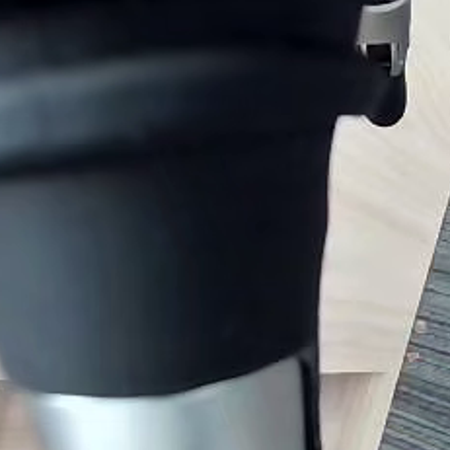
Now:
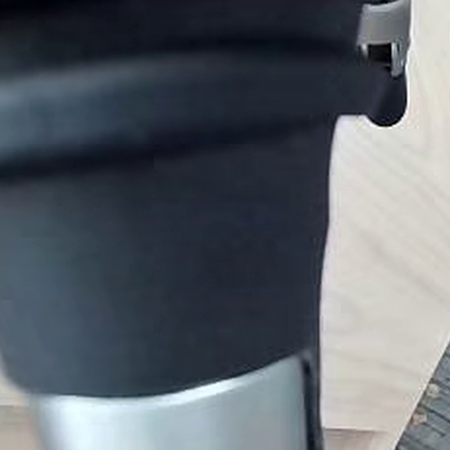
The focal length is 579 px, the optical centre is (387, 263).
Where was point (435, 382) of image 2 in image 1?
[421, 318]
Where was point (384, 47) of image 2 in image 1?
on the gripper
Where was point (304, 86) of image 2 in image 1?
on the gripper
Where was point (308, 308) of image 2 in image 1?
on the gripper
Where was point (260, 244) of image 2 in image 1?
on the gripper
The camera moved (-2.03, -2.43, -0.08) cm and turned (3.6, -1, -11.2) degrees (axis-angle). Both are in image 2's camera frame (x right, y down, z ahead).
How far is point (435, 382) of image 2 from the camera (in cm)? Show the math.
Match in image 1: (421, 318)
Lens distortion: small
Without the rotation = (421, 318) rotated by (-3.6, 1, 11.2) degrees = (416, 361)
Parallax in y = 361 - 382 = -21 px
Pixels from centre = 361 - 263 = 98 px
Depth = (focal length * move down - pixels from centre * move ahead) / parallax = (579 * (-2.43) - 98 * (-0.08)) / (-21) = (-1406.97 - (-7.84)) / (-21) = -1399.13 / (-21) = 66.6 cm
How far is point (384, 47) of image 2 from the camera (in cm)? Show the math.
Match in image 1: it moves with the camera, so can't triangulate
Depth ≈ 14.3 cm
